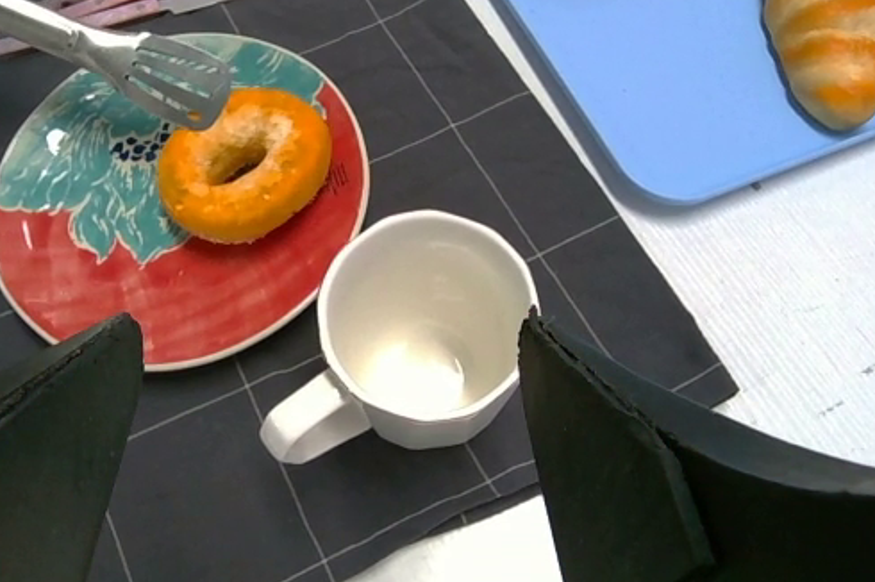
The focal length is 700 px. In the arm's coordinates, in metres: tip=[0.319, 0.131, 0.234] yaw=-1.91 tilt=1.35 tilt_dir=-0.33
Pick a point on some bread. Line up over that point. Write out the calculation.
Bread: at (245, 163)
Spot straight below the gripper: (368, 485)
Gap right in the picture ~ -0.066 m
Gap up in the picture ~ 0.167 m
Picture right, in the arm's axes = (cos(yaw), sin(yaw)) = (cos(-1.91), sin(-1.91)) = (-0.333, -0.943)
Picture up, in the arm's axes = (-sin(yaw), cos(yaw)) = (0.943, -0.333)
Move = gap right * picture right + gap up * picture up = -0.066 * (-0.333, -0.943) + 0.167 * (0.943, -0.333) = (0.179, 0.007) m
Target = tip + move = (0.319, 0.131) + (0.179, 0.007) = (0.498, 0.138) m
Length of the move = sqrt(0.179**2 + 0.007**2) = 0.179 m
Lined up before the move (within 0.02 m)? 0.179 >= 0.02, so no
